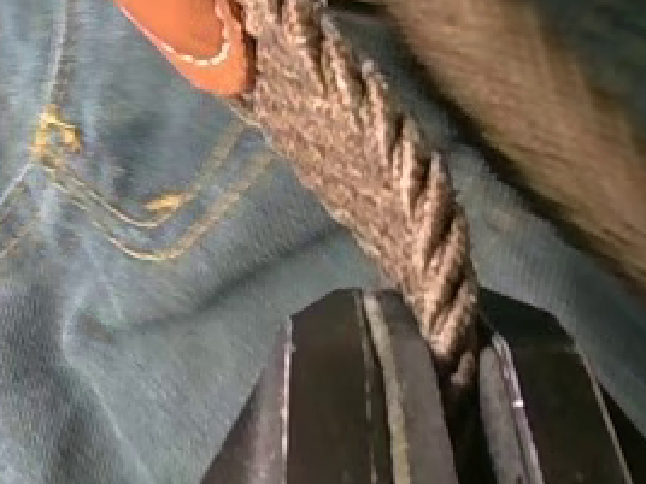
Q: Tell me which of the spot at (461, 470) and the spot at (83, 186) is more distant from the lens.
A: spot at (83, 186)
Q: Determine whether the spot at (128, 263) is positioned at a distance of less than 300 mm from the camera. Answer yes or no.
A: yes
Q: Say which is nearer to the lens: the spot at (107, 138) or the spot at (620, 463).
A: spot at (620, 463)
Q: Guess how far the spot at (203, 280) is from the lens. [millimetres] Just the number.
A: 156
